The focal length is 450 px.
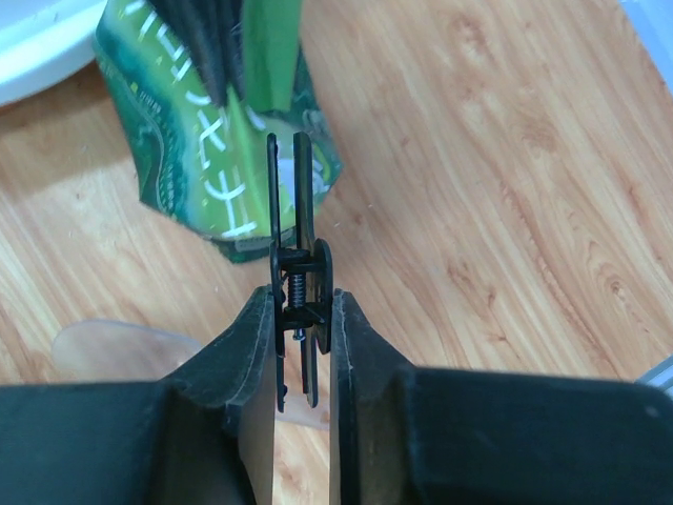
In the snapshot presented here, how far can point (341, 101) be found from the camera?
1.339 ft

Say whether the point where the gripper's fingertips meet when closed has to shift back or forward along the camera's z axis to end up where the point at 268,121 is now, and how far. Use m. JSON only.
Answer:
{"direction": "forward", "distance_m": 0.091}

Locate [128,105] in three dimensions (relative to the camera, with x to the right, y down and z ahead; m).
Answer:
(-0.133, -0.094, 0.278)

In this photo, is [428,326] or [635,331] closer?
[428,326]

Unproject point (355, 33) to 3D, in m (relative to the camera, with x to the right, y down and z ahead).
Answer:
(0.017, -0.201, 0.413)

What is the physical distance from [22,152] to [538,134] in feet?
1.521

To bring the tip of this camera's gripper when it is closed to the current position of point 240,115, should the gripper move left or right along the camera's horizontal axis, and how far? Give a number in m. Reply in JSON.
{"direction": "left", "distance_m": 0.029}

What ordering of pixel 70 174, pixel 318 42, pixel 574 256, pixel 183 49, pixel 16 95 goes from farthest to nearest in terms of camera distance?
pixel 574 256
pixel 318 42
pixel 70 174
pixel 16 95
pixel 183 49

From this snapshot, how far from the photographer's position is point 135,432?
0.126ft

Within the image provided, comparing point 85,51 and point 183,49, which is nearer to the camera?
point 183,49

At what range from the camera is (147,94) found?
0.259 m

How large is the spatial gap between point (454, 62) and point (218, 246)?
27.7 cm

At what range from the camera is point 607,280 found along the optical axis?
1.461 feet

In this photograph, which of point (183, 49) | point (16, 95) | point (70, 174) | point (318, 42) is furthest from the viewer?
point (318, 42)

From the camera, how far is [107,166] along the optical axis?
14.59 inches

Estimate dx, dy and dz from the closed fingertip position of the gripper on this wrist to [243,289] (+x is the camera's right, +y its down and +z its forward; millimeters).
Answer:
(-63, 15, 239)

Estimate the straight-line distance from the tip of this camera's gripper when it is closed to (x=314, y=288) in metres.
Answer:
0.012

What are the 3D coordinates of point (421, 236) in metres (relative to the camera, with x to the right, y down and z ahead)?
(0.076, -0.015, 0.416)

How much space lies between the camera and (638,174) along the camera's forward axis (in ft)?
1.495

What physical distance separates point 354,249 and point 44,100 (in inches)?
11.68

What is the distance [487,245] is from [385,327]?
0.399 feet

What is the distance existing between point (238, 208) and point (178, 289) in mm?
185

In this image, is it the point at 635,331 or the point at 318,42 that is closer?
the point at 318,42

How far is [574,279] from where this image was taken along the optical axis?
440mm

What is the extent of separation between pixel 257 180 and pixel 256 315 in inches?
4.24

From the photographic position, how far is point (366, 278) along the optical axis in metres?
0.406

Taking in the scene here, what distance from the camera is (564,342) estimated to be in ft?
1.428
